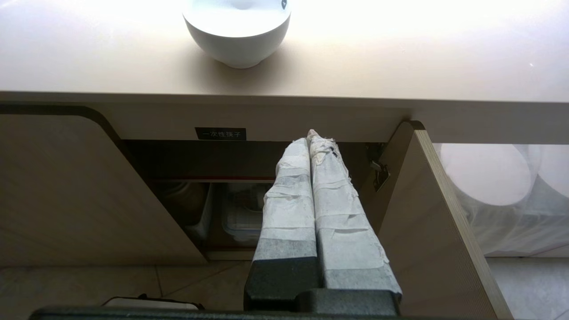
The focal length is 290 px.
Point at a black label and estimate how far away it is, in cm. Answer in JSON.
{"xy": [208, 134], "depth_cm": 40.6}
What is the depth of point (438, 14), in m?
0.423
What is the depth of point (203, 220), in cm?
102.2
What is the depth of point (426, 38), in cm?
39.3
